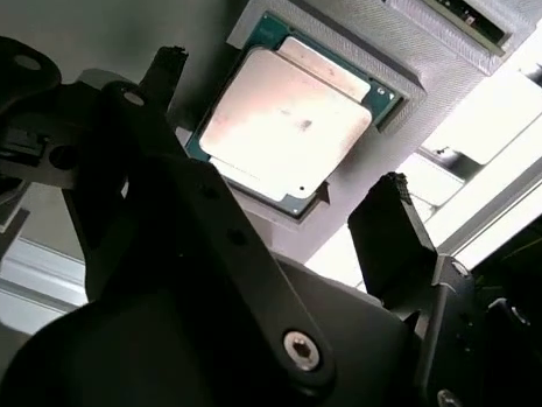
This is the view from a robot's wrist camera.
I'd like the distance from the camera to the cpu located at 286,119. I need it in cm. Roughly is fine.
The cpu located at 286,119 sits about 14 cm away.

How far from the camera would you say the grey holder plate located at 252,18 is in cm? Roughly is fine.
Its depth is about 12 cm.

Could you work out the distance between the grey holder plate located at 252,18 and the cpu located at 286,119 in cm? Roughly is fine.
3 cm or so.

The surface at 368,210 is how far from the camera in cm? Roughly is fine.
Looks like 15 cm.

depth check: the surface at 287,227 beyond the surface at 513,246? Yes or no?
no

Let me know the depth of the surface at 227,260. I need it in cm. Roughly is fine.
8 cm or so.

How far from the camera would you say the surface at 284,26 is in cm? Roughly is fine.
Roughly 13 cm from the viewpoint.

